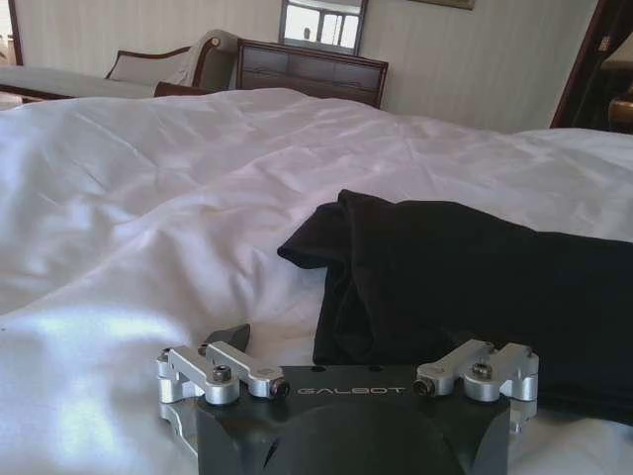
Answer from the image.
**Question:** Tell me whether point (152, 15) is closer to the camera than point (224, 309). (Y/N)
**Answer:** N.

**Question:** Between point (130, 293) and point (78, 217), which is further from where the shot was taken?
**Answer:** Point (78, 217).

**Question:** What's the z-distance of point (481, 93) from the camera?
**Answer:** 133.1in.

